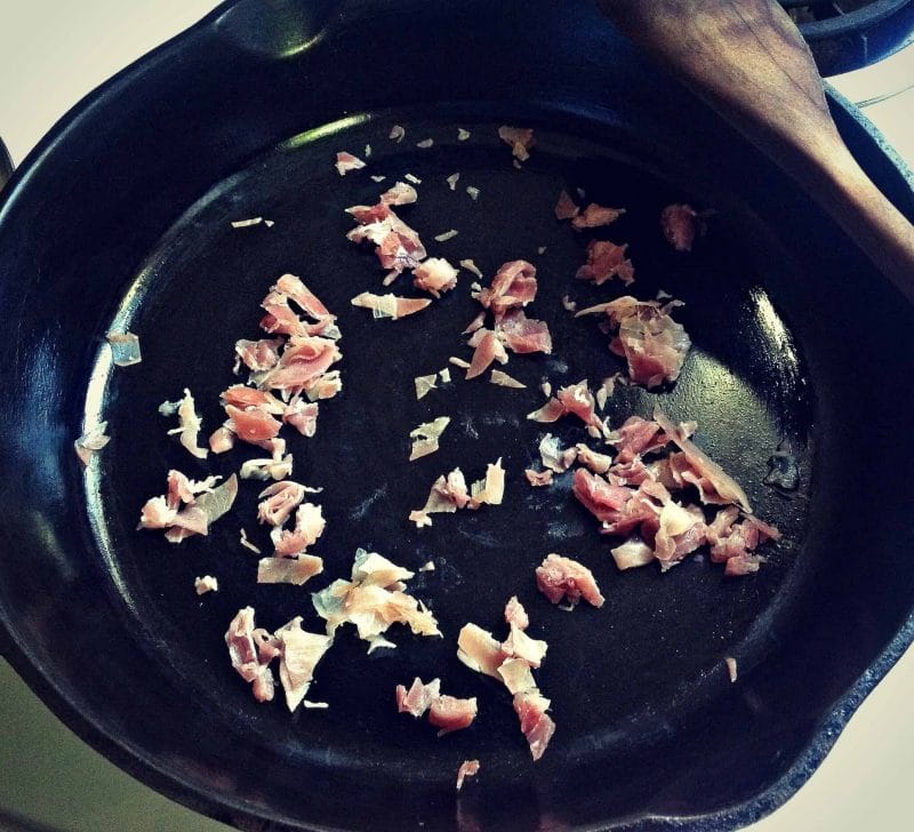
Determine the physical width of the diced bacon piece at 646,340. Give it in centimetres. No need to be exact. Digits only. 2
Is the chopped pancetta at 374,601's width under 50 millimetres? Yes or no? Yes
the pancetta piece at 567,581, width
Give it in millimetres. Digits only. 14
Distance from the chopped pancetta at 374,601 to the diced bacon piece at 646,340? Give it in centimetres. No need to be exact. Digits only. 12
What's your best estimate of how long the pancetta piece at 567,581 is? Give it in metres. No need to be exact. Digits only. 0.02
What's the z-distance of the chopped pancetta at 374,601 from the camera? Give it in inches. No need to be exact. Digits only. 15
